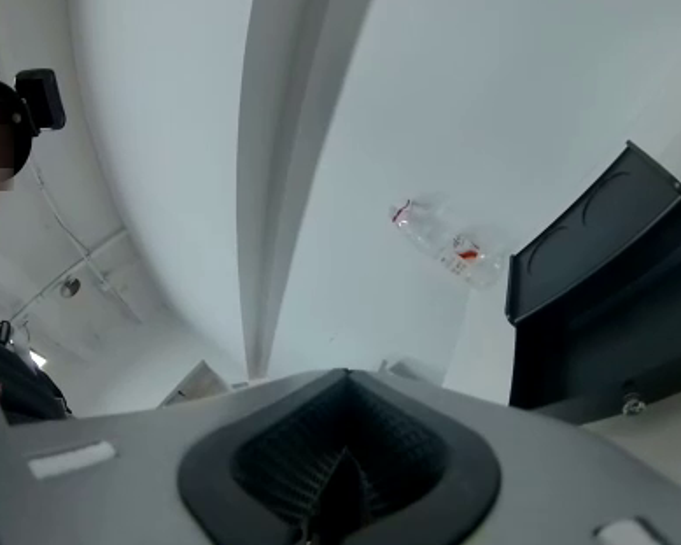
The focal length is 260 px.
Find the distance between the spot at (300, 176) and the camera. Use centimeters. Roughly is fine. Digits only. 75
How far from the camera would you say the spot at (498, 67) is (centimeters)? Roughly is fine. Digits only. 35
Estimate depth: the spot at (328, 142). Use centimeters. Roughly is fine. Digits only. 63
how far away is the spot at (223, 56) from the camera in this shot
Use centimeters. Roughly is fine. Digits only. 43
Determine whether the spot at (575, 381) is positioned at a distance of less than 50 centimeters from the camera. Yes.
